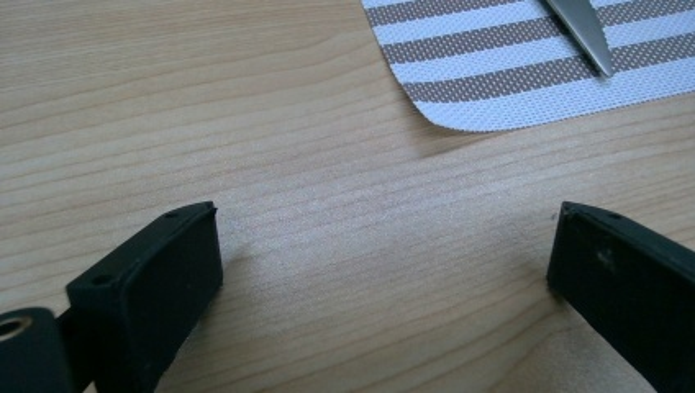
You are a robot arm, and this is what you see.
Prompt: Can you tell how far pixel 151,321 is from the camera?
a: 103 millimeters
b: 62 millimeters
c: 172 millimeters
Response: b

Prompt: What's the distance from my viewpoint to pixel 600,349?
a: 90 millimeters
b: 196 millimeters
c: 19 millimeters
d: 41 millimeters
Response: a

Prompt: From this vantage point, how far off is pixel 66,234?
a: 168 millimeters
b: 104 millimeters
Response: b

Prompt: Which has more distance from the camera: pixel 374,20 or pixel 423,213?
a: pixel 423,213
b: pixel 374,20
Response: b

